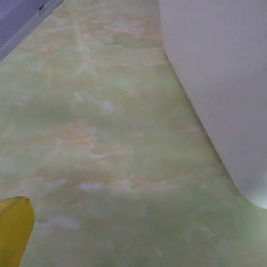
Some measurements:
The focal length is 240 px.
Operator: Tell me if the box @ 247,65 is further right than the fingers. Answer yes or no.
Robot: yes
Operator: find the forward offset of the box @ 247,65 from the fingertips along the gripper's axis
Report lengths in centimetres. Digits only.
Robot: 2.7
